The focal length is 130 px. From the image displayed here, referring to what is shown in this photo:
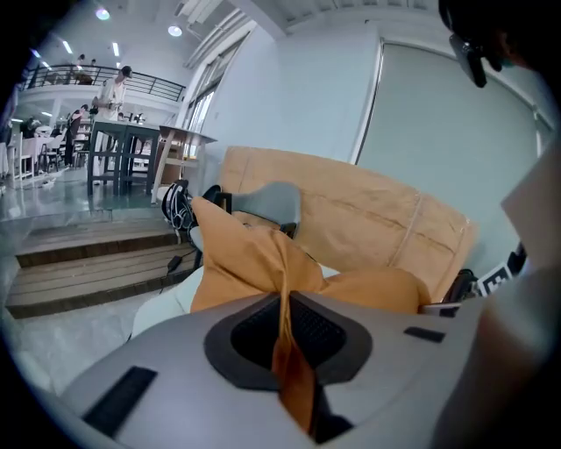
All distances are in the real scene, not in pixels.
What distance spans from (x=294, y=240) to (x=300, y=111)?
37.84 inches

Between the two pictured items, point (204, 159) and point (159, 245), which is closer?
point (159, 245)

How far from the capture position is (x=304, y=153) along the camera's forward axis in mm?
828

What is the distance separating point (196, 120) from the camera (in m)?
2.773

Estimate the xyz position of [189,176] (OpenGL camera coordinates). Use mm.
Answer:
(-1248, 644, -1512)

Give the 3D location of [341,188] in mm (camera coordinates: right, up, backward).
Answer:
(327, 202, -686)

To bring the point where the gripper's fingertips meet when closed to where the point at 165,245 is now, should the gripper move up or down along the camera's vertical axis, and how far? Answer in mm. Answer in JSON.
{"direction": "down", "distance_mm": 109}

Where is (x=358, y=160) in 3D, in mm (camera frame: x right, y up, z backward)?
(534, 445, -797)

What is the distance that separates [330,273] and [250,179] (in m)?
0.927

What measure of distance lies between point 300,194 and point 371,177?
422 millimetres

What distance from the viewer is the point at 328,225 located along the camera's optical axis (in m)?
0.749

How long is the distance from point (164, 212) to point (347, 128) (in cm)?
149.6

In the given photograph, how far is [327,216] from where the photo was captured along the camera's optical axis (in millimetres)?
746

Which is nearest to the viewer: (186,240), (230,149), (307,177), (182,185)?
(307,177)

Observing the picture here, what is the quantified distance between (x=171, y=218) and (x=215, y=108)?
1.899 m

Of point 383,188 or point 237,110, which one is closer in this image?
point 383,188

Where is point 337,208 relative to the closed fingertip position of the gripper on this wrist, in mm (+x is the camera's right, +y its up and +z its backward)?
(299, 145, -601)

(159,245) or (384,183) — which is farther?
(159,245)

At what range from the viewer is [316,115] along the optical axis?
75.4cm

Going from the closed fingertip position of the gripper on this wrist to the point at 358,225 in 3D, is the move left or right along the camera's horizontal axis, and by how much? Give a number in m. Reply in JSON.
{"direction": "right", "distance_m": 0.400}

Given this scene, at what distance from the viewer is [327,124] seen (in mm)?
722

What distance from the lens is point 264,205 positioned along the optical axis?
83.8 cm

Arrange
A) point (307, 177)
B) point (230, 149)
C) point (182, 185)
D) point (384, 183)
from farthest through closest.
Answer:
point (230, 149), point (182, 185), point (307, 177), point (384, 183)

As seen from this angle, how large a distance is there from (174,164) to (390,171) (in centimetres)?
180.2

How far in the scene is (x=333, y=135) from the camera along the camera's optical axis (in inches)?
27.97

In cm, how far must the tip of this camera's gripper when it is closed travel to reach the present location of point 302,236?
74.1

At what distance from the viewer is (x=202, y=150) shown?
117.7 centimetres
